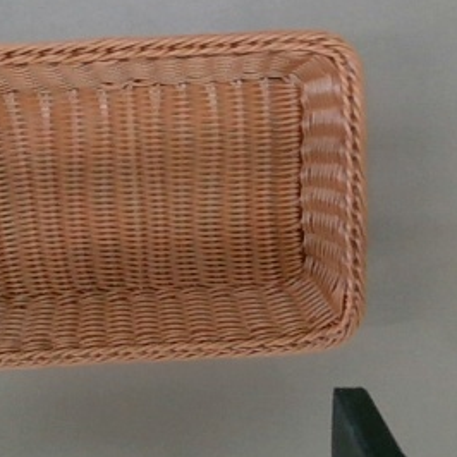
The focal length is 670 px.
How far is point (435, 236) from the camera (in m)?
0.558
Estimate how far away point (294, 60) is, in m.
0.492
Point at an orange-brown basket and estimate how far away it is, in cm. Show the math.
Location: (126, 48)
Opposite edges: (118, 38), (136, 360)
Size in pixels = √((136 − 118)² + (360 − 38)²) = 323 px
Actual size ≈ 24.4 cm
Depth = focal length × actual size ÷ size in pixels = 670 × 24.4 ÷ 323 = 50.6 cm
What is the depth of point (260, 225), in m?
0.549
